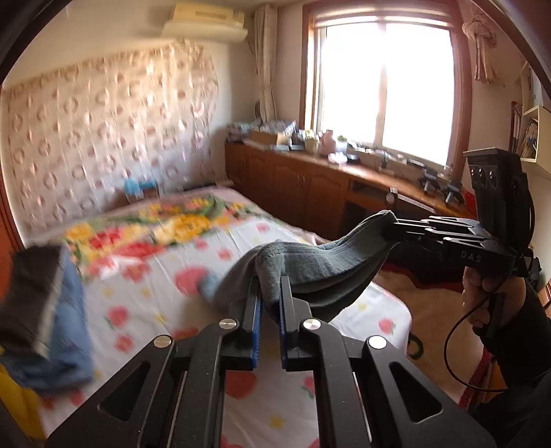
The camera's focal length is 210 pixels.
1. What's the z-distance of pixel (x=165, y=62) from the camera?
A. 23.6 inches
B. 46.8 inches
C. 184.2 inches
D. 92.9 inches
B. 46.8 inches
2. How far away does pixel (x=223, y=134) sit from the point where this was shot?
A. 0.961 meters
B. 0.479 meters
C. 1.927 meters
C. 1.927 meters
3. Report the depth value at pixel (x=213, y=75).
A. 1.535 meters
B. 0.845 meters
A. 1.535 meters
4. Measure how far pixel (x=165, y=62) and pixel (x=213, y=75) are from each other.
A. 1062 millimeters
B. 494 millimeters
B. 494 millimeters
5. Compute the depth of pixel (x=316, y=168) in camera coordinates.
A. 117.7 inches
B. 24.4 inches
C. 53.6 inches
C. 53.6 inches
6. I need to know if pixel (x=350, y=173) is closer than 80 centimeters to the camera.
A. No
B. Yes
A. No
